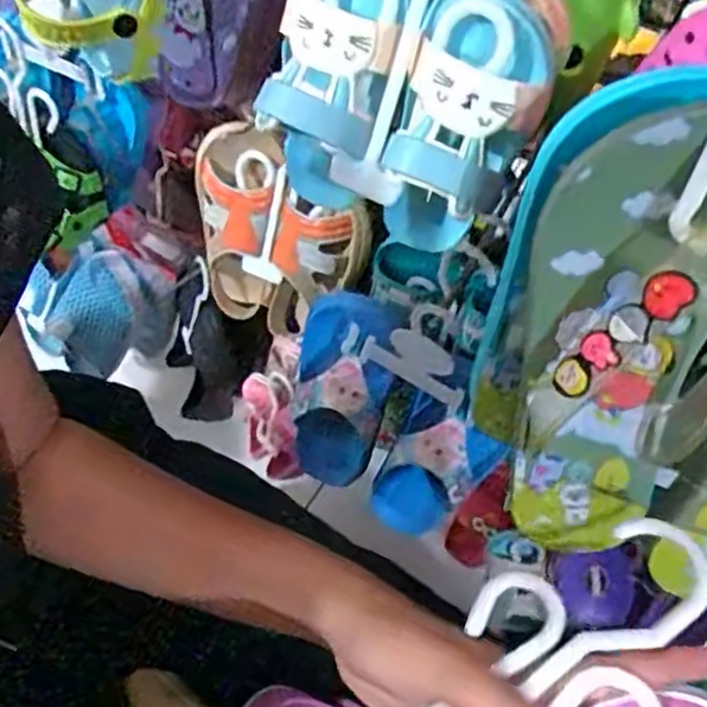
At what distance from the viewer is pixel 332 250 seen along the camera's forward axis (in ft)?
1.960

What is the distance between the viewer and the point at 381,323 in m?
0.511

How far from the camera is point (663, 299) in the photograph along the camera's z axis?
25.3 cm

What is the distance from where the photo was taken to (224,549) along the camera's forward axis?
340 millimetres

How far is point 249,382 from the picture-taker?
0.853 m

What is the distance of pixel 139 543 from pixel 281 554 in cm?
7.6

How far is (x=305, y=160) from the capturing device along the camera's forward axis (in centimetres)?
40.0

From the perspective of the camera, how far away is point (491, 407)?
372 mm

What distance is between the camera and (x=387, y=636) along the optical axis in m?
0.291

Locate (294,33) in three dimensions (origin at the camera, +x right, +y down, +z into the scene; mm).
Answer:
(-28, -153, 342)

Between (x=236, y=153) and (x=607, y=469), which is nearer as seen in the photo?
(x=607, y=469)

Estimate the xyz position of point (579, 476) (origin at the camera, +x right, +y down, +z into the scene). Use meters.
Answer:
(0.104, 0.057, 0.329)

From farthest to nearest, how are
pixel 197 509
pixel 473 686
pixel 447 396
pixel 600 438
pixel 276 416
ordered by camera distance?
pixel 276 416, pixel 447 396, pixel 197 509, pixel 600 438, pixel 473 686

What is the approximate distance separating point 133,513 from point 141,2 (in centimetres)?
26.8

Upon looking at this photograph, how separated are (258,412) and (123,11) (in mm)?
542

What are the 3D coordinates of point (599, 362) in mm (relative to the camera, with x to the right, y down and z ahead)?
(94, 3, 272)

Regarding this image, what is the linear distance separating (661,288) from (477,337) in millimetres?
277

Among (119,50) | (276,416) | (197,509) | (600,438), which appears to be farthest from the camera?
(276,416)

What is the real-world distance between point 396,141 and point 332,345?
22.9 cm

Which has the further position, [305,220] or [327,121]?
[305,220]

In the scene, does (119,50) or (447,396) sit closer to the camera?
(119,50)

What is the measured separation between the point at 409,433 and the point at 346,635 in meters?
0.252

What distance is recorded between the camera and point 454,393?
1.659 feet
